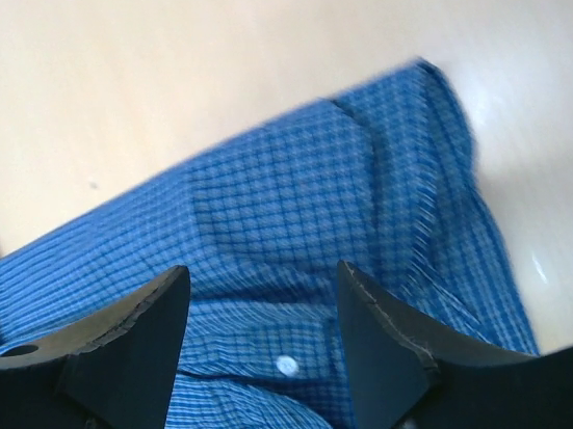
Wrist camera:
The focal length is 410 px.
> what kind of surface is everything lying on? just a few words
a plain, pale flat surface
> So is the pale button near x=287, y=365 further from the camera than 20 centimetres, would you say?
yep
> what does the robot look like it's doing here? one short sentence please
it seems to be handling or folding a piece of blue fabric.
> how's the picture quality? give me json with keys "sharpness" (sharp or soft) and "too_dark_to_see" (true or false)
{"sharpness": "soft", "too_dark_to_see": false}
